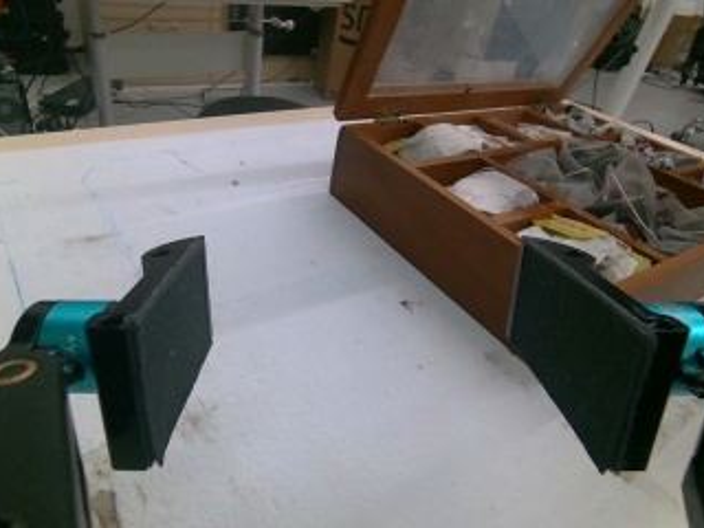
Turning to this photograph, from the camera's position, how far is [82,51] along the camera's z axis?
2296mm

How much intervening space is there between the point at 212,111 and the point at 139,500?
102.4 centimetres

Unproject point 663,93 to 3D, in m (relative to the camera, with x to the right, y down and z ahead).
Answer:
(2.348, -1.293, 3.754)

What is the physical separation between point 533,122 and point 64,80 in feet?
8.428

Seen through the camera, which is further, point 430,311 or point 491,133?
point 491,133

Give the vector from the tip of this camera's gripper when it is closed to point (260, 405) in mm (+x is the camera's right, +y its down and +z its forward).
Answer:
(-39, 51, 76)

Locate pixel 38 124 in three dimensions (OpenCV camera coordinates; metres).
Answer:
(-1.228, -0.548, 1.767)

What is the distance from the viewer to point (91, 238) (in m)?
0.254

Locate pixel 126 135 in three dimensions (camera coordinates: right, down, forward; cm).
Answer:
(-18.1, -10.3, 36.8)

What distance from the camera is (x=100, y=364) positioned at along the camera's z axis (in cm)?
7.0

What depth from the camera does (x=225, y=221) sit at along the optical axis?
11.50 inches

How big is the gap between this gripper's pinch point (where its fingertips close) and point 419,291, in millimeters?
160

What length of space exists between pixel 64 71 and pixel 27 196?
2.570m

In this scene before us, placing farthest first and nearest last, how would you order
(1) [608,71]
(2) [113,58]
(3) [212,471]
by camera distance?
(1) [608,71]
(2) [113,58]
(3) [212,471]

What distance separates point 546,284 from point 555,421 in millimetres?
138

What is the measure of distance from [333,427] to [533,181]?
0.190 m

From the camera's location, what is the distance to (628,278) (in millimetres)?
220

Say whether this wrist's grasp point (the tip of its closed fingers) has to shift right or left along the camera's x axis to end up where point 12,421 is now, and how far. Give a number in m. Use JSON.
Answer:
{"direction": "left", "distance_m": 0.043}

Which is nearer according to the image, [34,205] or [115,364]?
[115,364]

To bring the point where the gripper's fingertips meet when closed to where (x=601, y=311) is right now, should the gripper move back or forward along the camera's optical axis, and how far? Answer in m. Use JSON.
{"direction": "back", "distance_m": 0.031}

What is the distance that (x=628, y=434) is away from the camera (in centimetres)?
7.6

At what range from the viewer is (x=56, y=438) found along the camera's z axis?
51 mm

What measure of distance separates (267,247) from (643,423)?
22.5 centimetres

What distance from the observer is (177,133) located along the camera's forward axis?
38.9cm

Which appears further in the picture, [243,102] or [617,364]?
[243,102]

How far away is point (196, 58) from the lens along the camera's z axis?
5.565ft

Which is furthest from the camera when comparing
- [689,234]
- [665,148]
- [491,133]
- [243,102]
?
[243,102]
